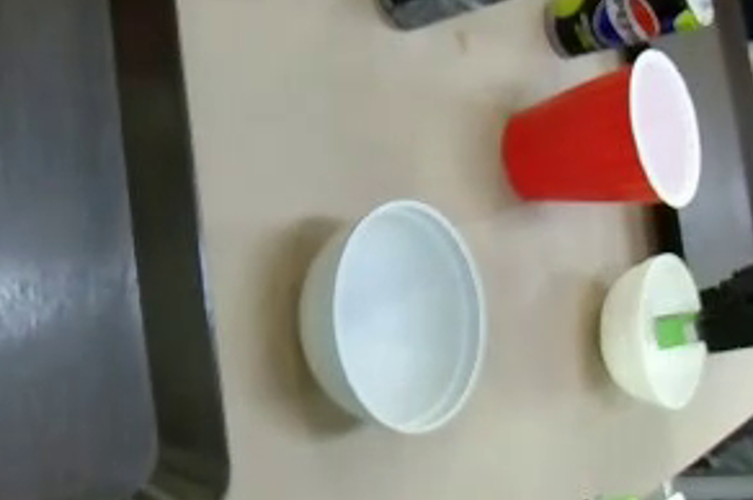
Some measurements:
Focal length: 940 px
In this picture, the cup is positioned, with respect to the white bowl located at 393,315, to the right.
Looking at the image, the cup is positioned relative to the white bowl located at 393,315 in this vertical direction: up.
